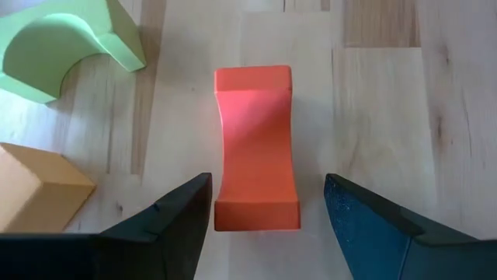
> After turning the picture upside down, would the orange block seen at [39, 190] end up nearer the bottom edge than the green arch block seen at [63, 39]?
no
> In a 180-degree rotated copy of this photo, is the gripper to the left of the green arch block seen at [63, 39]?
yes
